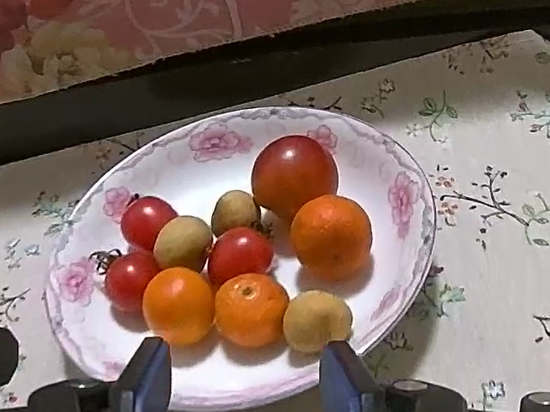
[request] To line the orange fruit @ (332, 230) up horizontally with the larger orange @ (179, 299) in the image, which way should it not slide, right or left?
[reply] right
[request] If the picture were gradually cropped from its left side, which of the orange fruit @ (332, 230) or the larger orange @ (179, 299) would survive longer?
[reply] the orange fruit
